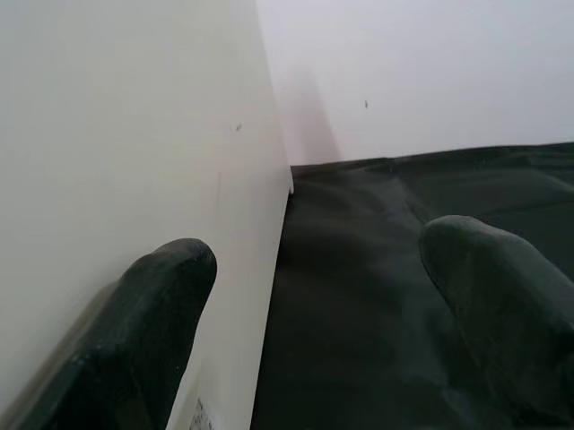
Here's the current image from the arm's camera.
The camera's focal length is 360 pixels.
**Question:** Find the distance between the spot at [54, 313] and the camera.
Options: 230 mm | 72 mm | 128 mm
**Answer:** 72 mm

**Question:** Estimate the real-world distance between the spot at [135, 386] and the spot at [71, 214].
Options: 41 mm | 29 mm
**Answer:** 41 mm

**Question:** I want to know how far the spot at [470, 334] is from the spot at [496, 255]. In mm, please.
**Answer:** 20 mm.

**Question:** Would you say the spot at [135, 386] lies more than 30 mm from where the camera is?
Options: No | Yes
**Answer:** Yes

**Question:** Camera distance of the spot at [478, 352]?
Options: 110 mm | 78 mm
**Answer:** 78 mm

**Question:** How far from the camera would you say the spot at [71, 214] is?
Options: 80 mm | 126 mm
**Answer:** 80 mm

